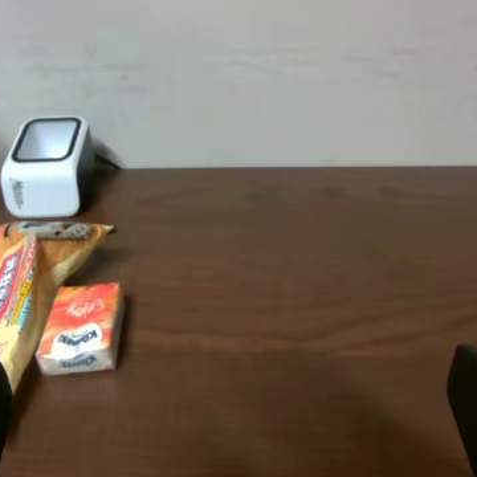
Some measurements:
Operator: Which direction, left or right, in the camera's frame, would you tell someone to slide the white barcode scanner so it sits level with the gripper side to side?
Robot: right
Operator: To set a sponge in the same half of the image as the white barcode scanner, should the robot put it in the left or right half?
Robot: left
